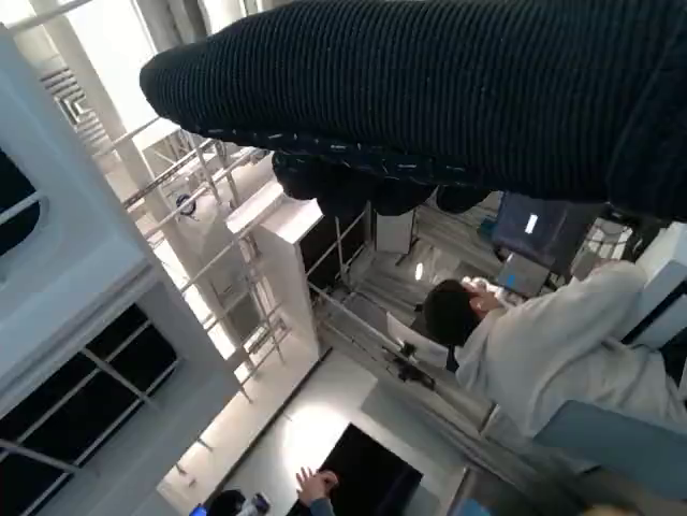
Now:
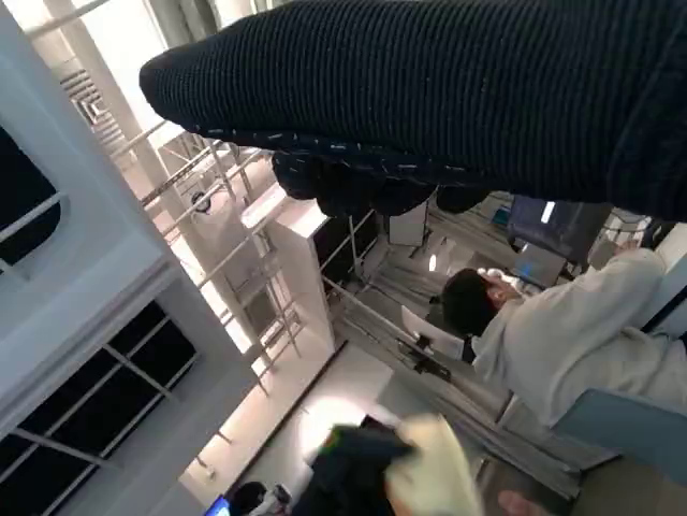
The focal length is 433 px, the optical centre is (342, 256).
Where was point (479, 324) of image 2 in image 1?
[461, 333]
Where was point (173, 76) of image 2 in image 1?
on the gripper
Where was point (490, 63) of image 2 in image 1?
on the gripper
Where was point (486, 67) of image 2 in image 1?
on the gripper
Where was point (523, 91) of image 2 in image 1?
on the gripper
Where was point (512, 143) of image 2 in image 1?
on the gripper
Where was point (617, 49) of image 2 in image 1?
on the gripper
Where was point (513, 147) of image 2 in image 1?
on the gripper
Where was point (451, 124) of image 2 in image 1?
on the gripper
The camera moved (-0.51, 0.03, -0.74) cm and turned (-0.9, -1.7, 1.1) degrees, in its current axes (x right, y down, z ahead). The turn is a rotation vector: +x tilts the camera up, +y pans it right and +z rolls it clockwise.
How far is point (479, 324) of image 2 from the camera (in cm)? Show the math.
In image 1: (461, 333)
Lens distortion: small
With the camera's turn undone = (461, 333) rotated by (0.9, 1.7, -1.1) degrees = (476, 324)
Parallax in x = 476 - 479 = -3 px, too small to triangulate
Depth by eye ≈ 129.0 cm
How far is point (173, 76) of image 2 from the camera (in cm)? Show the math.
In image 1: it moves with the camera, so can't triangulate
Depth by eye ≈ 8.4 cm
